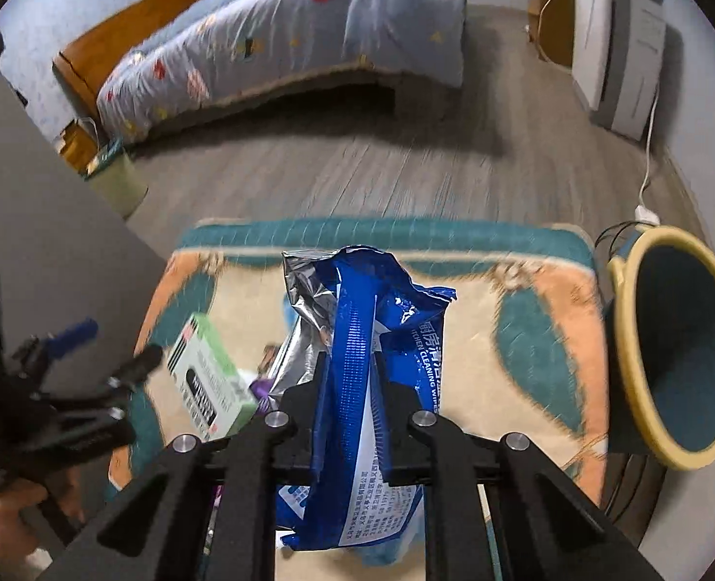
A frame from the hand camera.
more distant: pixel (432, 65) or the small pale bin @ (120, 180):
The small pale bin @ (120, 180)
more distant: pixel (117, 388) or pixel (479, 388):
Pixel (479, 388)
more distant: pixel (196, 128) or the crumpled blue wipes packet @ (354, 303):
Pixel (196, 128)
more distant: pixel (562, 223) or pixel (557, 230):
Pixel (562, 223)
